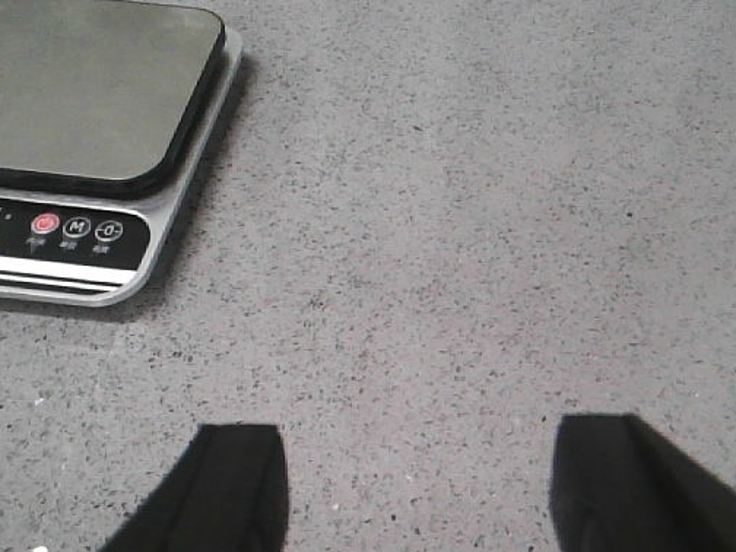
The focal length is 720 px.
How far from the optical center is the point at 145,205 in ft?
1.119

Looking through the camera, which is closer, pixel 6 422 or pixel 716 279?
pixel 6 422

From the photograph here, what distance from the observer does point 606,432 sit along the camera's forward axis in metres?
0.102

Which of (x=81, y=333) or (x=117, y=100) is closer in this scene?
(x=81, y=333)

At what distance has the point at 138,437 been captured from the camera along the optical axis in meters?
0.293

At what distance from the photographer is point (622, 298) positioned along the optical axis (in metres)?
0.336

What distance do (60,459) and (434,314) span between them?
6.48 inches

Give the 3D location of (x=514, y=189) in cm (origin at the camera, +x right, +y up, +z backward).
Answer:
(7.9, 4.7, -38.1)

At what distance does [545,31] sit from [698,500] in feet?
1.450

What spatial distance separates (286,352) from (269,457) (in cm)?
21.9

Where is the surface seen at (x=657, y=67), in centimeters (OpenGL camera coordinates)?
(18.3, 13.1, -44.9)

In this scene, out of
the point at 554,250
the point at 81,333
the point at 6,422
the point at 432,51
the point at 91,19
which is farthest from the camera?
the point at 432,51

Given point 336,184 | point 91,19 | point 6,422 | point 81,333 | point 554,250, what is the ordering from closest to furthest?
point 6,422, point 81,333, point 554,250, point 336,184, point 91,19

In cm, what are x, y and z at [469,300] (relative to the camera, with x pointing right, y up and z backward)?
(4.8, -1.1, -33.5)

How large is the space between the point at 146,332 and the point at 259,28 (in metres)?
0.238

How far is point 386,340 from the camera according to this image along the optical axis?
12.66 inches

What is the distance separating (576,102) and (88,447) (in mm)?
320

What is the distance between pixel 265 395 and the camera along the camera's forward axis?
305 mm

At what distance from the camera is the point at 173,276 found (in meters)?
0.343

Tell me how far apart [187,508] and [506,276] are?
10.76 inches

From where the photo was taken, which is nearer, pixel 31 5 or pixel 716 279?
pixel 716 279

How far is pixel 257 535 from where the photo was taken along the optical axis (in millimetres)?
90

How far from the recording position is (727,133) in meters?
0.410
